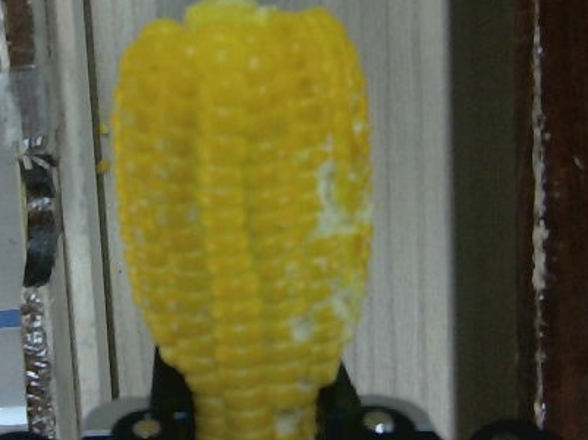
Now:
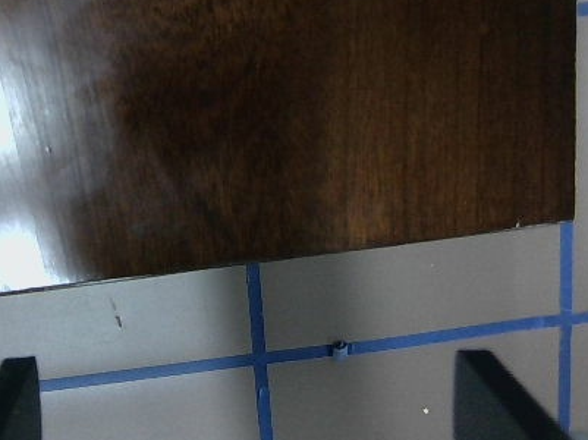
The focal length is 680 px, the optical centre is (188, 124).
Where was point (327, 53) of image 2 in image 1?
out of view
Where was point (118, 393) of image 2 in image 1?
out of view
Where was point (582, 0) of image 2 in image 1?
out of view
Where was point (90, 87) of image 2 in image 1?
out of view
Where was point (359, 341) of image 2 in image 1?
out of view
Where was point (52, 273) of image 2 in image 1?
out of view
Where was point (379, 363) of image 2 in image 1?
out of view
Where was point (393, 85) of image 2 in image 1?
out of view
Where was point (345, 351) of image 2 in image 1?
out of view
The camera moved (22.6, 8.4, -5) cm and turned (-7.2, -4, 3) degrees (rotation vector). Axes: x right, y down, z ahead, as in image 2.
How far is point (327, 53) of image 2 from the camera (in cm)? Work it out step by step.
Same point in image 1: out of view, so can't triangulate
Depth by eye: about 26.2 cm
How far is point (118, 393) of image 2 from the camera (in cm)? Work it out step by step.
Same point in image 1: out of view, so can't triangulate
Depth by eye: about 51.9 cm
